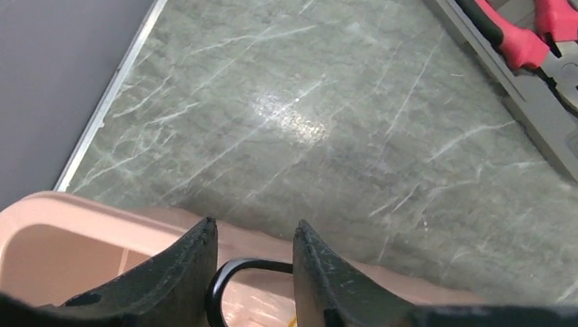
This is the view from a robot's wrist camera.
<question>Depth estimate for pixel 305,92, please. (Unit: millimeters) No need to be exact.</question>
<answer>296 millimetres.</answer>
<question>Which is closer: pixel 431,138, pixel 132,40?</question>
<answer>Pixel 431,138.</answer>
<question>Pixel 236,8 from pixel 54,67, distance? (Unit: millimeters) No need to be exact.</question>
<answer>138 millimetres.</answer>
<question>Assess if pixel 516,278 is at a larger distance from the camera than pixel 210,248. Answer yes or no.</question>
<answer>Yes.</answer>
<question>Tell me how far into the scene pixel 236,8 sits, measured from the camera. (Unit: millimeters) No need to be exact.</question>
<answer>300 millimetres.</answer>
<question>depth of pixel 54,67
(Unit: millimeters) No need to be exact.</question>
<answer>288 millimetres.</answer>
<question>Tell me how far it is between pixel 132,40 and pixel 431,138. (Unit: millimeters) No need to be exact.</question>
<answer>254 millimetres.</answer>
